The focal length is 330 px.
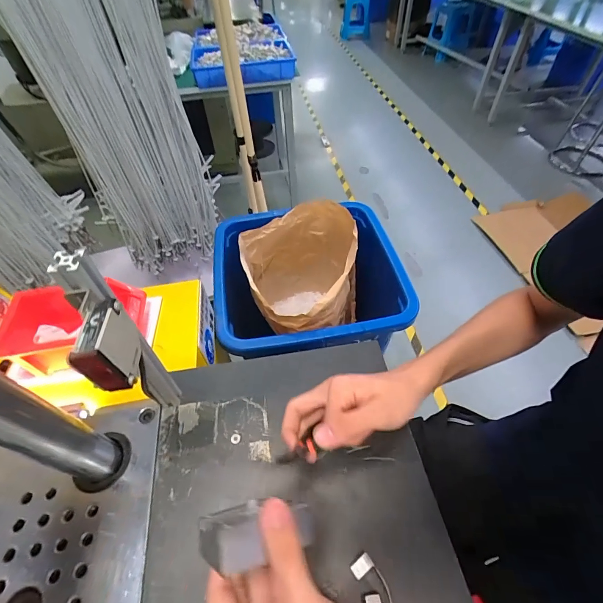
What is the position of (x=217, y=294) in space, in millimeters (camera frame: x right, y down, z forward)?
(-202, -17, 785)

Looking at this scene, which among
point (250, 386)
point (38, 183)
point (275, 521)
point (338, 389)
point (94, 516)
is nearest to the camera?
point (275, 521)

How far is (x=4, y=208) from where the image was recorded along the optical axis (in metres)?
1.003

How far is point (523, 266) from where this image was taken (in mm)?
2380

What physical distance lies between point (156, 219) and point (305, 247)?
59.5cm

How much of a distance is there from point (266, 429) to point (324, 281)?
85.9 cm

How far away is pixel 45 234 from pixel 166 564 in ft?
4.068

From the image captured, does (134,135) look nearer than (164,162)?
Yes

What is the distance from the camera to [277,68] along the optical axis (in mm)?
1553

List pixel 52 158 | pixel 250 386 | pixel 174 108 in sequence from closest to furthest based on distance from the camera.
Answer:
pixel 250 386, pixel 174 108, pixel 52 158

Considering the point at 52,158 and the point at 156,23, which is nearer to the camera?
the point at 156,23

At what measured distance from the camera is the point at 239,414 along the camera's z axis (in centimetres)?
40.9

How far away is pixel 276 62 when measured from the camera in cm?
153.6

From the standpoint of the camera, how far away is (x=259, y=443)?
38.7 cm

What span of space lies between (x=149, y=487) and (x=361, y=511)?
0.232 meters

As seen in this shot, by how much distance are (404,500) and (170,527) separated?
0.245 metres

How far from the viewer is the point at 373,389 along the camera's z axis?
12.19 inches

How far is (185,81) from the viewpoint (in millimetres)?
1517

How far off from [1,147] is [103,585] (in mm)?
1341

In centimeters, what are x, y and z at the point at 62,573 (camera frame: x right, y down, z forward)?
(-23.1, 26.3, 31.7)

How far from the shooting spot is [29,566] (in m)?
0.322

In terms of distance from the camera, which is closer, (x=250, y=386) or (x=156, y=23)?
(x=250, y=386)

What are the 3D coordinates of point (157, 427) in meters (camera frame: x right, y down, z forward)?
(-0.177, 0.155, 0.403)
